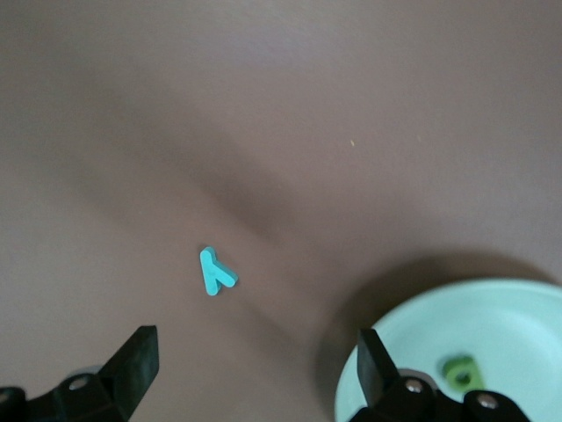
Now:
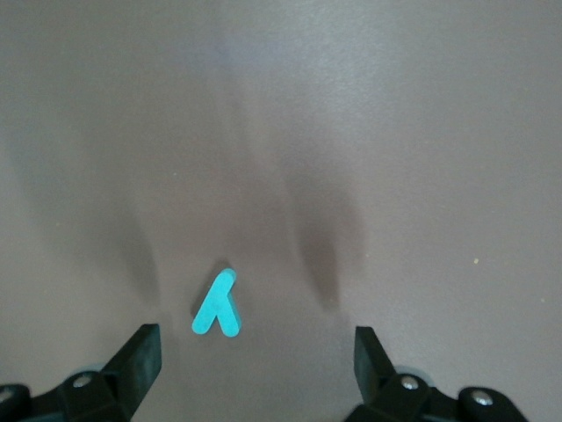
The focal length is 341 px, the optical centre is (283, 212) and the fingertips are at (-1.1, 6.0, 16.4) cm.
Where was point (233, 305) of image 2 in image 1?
[223, 267]
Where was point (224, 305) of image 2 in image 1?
[216, 271]
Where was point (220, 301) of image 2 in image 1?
[213, 269]
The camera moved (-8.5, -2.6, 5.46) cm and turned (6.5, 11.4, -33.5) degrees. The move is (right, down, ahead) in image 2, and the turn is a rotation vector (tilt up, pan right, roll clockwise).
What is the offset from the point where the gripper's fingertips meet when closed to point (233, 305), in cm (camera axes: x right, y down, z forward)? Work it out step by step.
Match in image 1: (223, 267)
Lens distortion: small
With the camera's turn undone = (223, 267) rotated by (-6.5, -11.4, 33.5) degrees = (117, 244)
Shift in x = 117 - 233 = -116 px
Pixels from centre = 117 - 283 = -166 px
Depth = (focal length * move right - pixels from centre * move ahead) / shift = (341 * (-8.5) - (-166) * 5.46) / (-116) = (-2898.5 - (-906.36)) / (-116) = -1992.14 / (-116) = 17.2 cm
Right of the camera = (x - centre x) * depth / focal length = (233 - 283) * 17.2 / 341 = -2.5 cm
Down from the camera = (y - centre y) * depth / focal length = (305 - 212) * 17.2 / 341 = 4.7 cm
Offset = (right, down, depth) - fingertips = (-2.5, 4.7, 17.2) - (-1.1, 6.0, 16.4) = (-1.4, -1.3, 0.8) cm
Would the fingertips close on that exact spot? maybe
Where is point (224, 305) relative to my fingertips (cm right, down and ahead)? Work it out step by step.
Match in image 1: (216, 271)
Lens distortion: small
With the camera's turn undone = (216, 271) rotated by (-6.5, -11.4, 33.5) degrees = (108, 243)
Shift in x = 108 - 224 = -116 px
Pixels from centre = 108 - 283 = -175 px
Depth = (focal length * move right - pixels from centre * move ahead) / shift = (341 * (-8.5) - (-175) * 5.46) / (-116) = (-2898.5 - (-955.5)) / (-116) = -1943 / (-116) = 16.8 cm
Right of the camera = (x - centre x) * depth / focal length = (224 - 283) * 16.8 / 341 = -2.9 cm
Down from the camera = (y - centre y) * depth / focal length = (305 - 212) * 16.8 / 341 = 4.6 cm
Offset = (right, down, depth) - fingertips = (-2.9, 4.6, 16.8) - (-1.1, 6.0, 16.4) = (-1.8, -1.4, 0.4) cm
Would the fingertips close on that exact spot? maybe
